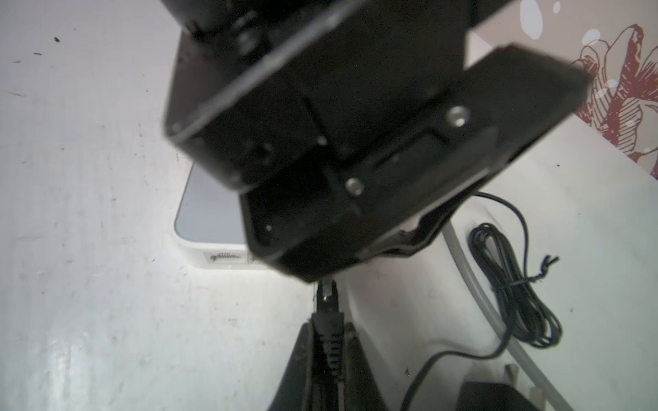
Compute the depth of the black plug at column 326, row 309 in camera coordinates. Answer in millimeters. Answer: ~93 millimeters
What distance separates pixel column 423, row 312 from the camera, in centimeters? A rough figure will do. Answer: ~12 centimeters
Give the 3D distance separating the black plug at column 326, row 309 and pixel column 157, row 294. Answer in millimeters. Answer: ~70 millimeters
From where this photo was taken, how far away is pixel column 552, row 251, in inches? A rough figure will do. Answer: ~7 inches
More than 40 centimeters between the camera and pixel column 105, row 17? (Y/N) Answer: N
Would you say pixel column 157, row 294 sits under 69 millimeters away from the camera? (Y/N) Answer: N
